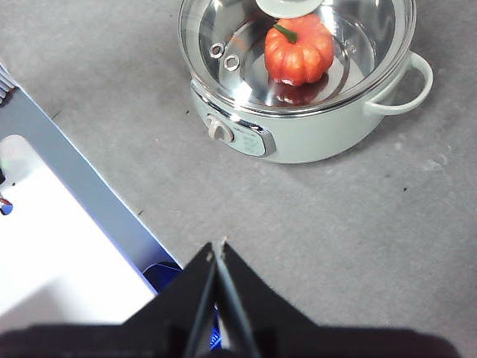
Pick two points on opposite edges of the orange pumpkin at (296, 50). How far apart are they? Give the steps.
Physical size ≈ 7.4 cm
Edges: (265, 57), (332, 44)
Apparent size = √((332 - 265)² + (57 - 44)²) = 68 px
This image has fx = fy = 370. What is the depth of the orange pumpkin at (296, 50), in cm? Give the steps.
Depth = focal length × physical size / apparent size = 370 × 7.4 / 68 = 40.3 cm
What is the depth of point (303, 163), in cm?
47.9
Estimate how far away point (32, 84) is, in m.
0.611
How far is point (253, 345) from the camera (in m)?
0.074
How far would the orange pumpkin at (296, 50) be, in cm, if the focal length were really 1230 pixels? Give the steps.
Depth = focal length × physical size / apparent size = 1230 × 7.4 / 68 = 133.9 cm
